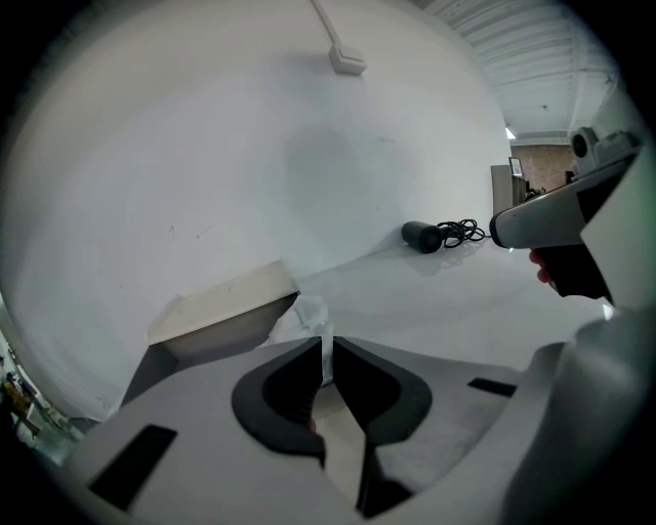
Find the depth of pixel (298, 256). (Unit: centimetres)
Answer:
37.4 cm
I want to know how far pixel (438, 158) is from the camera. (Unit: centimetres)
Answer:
44.0 cm
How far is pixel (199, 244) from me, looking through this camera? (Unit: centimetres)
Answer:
28.7 cm
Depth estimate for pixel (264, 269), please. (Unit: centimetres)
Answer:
34.0 cm
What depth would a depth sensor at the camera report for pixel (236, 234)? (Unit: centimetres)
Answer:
31.1 cm
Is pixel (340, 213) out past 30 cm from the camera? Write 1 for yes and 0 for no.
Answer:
1
